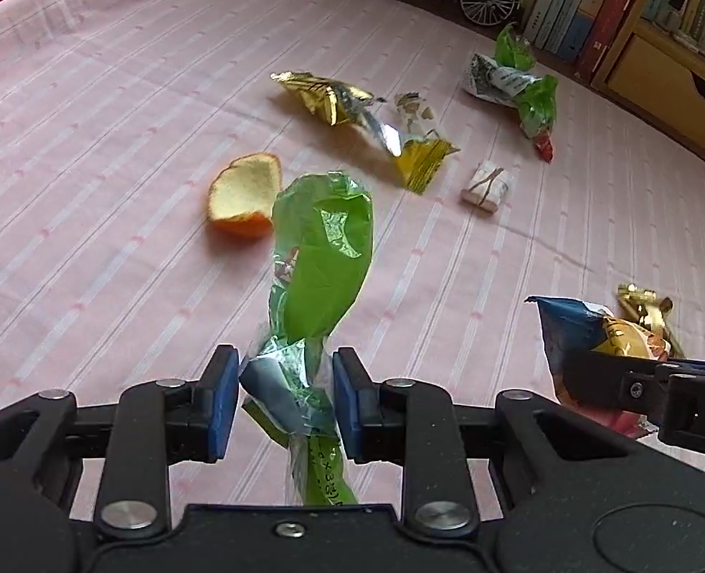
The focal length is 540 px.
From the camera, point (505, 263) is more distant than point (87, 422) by 23.1 centimeters.
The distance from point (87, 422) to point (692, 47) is 64.6 centimeters.
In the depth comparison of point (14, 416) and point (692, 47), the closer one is point (14, 416).
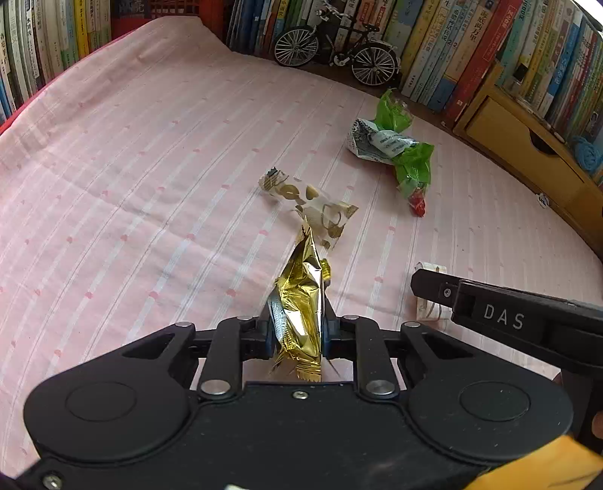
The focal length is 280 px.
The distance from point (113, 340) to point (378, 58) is 42.7 centimeters.
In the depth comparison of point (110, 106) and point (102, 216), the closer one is point (102, 216).
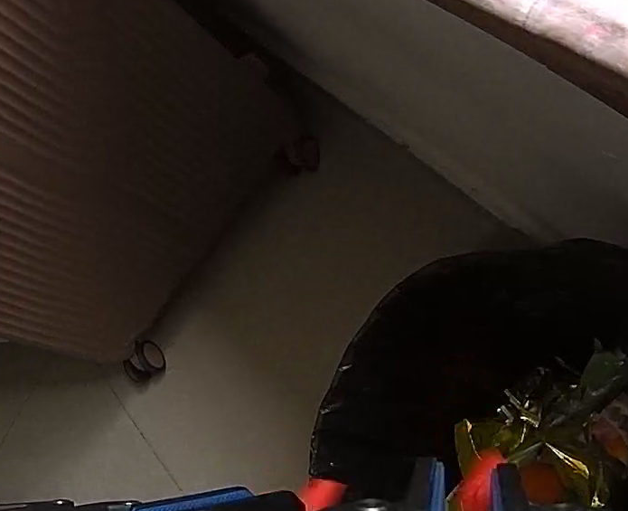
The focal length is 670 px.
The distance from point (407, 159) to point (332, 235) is 15.2 centimeters.
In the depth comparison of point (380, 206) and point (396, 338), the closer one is point (396, 338).
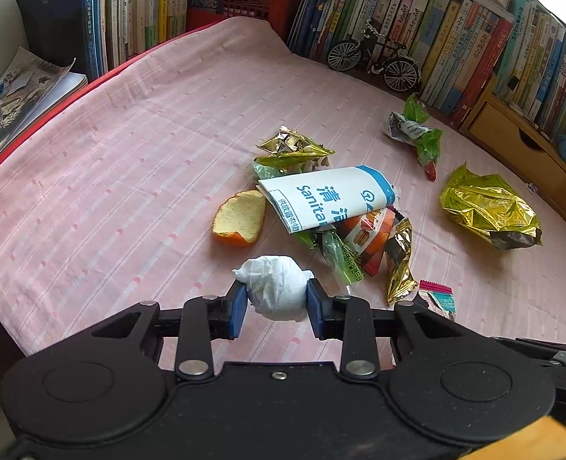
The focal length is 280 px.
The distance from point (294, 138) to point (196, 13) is 43.3 centimeters.
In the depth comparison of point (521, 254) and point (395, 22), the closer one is point (521, 254).
